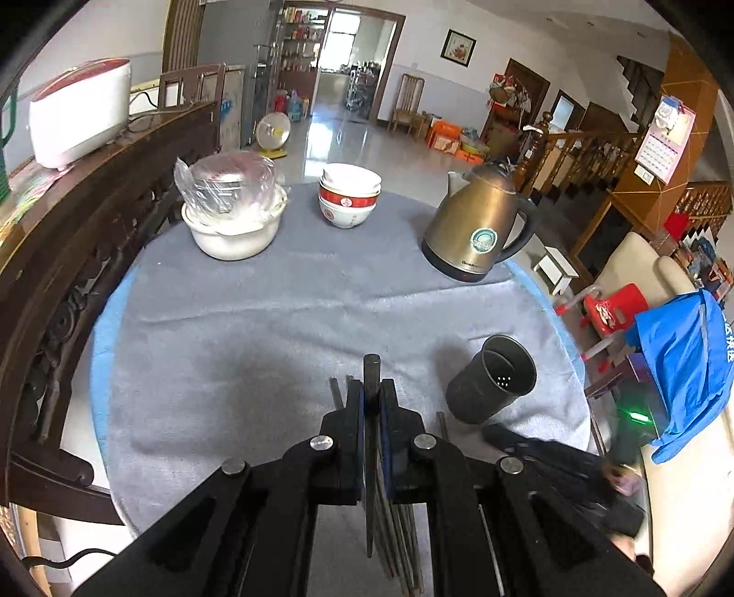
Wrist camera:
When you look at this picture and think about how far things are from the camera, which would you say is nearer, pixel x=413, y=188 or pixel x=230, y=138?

pixel x=230, y=138

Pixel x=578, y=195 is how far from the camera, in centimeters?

241

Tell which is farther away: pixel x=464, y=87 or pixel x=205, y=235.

pixel x=464, y=87

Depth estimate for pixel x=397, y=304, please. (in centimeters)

45

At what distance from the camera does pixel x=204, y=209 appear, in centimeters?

34

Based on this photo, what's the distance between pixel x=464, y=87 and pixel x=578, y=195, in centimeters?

253

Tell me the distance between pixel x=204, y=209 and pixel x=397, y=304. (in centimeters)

34

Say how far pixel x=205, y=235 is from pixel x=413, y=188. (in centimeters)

229

